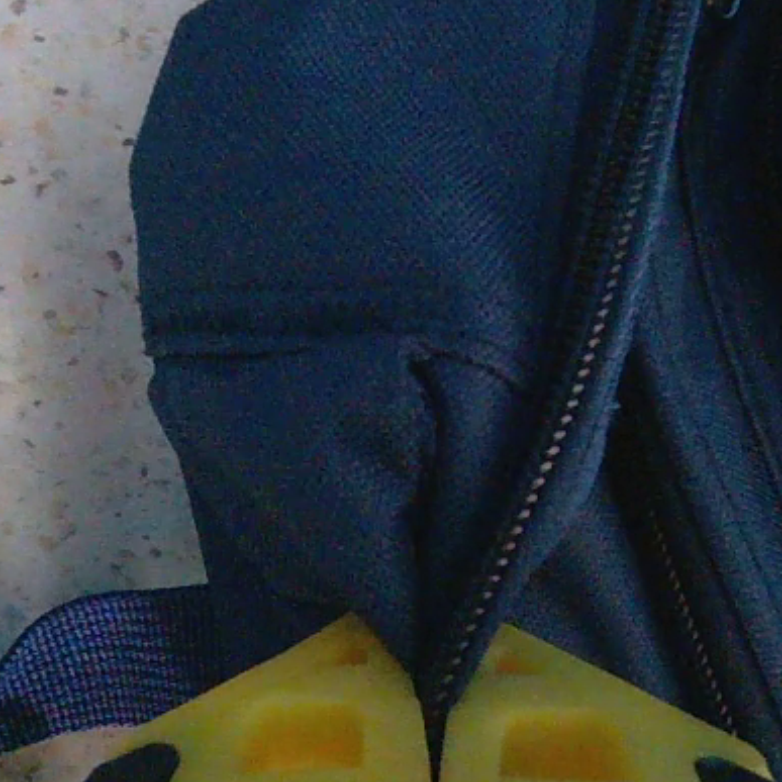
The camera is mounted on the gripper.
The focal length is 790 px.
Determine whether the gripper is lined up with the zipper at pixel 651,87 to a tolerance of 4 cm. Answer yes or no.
No
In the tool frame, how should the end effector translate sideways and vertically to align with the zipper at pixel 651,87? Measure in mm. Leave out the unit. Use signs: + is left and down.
-21, -63
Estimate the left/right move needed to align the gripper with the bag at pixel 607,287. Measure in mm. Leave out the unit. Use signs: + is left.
-16
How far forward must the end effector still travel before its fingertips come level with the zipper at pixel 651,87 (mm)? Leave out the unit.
15
